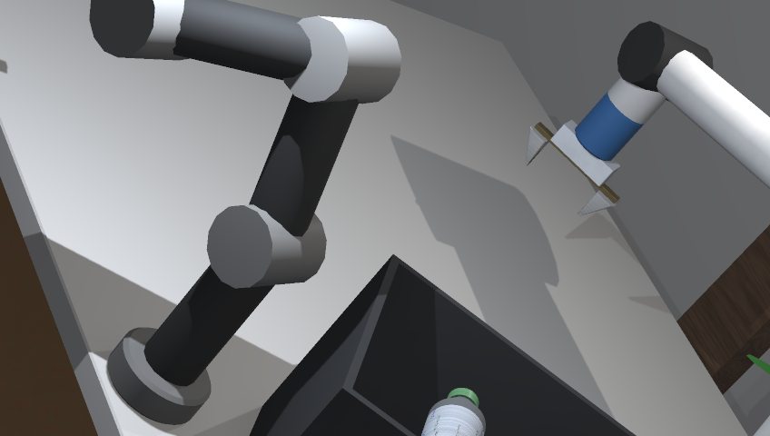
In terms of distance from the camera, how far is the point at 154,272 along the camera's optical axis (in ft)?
7.078

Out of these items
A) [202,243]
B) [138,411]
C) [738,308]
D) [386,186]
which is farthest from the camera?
[738,308]

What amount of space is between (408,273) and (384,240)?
0.520 metres

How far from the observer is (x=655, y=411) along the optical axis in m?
2.636

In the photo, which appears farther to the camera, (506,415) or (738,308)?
(738,308)

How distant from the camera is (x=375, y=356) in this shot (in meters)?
2.046

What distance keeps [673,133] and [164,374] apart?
2567 mm

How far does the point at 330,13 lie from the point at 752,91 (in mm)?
1596

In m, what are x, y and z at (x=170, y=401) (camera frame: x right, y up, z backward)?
(-0.197, -0.169, -1.953)

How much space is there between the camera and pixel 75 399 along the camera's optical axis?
317.5cm

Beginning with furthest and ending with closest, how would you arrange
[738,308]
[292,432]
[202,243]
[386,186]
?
[738,308], [386,186], [202,243], [292,432]

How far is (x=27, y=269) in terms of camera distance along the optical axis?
10.970ft

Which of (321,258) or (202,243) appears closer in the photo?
(321,258)

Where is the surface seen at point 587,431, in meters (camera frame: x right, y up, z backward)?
(0.195, -0.205, -2.042)

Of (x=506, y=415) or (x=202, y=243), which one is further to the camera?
(x=202, y=243)

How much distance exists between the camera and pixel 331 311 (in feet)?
7.618

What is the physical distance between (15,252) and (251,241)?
1.550 meters

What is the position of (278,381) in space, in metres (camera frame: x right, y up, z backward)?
(-0.108, -0.166, -2.151)

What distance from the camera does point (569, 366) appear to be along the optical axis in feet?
8.470

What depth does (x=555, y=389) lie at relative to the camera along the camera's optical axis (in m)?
2.028

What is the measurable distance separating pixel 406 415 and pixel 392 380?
40 mm

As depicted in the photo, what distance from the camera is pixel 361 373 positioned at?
2.057 metres

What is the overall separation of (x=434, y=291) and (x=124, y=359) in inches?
11.66
